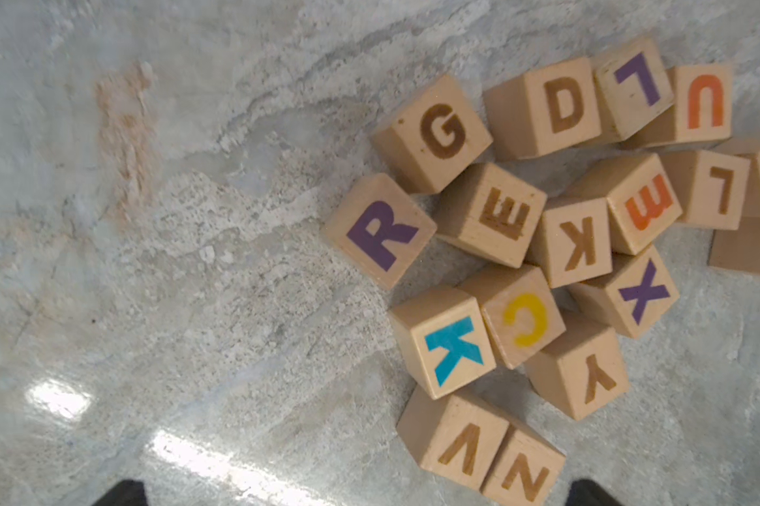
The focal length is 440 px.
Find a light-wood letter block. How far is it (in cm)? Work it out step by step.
Position in the image: (435, 136)
Edge pixels: (405, 104), (460, 172)
Size in the image = sqrt((460 - 405)^2 + (172 - 104)^2) = 87 px
Actual size: about 3.0 cm
Depth = focal length * actual size / size in the image = 440 * 3.0 / 87 = 15.2 cm
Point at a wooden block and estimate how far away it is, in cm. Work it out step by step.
Position in the image: (487, 215)
Edge pixels: (471, 253), (505, 170)
Size in the image = sqrt((505 - 471)^2 + (253 - 170)^2) = 90 px
Actual size: about 3.2 cm
Depth = focal length * actual size / size in the image = 440 * 3.2 / 90 = 15.6 cm
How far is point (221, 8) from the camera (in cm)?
16.4
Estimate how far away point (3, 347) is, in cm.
15.9
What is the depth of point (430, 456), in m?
0.17
